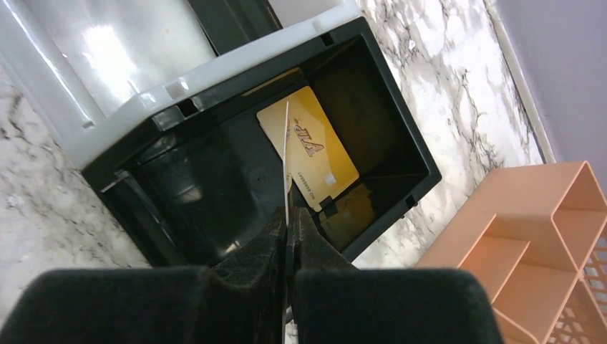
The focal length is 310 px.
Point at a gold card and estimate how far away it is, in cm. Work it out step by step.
Location: (323, 170)
Opposite edges: (281, 99), (336, 196)
Span in pixels = √((336 − 281)² + (196 − 99)²) = 112 px
Actual span ≈ 8.9 cm
Distance = focal length × actual span ÷ span in pixels = 310 × 8.9 ÷ 112 = 24.6 cm
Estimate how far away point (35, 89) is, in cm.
15.2
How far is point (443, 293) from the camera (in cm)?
3.2
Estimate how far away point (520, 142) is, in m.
0.391
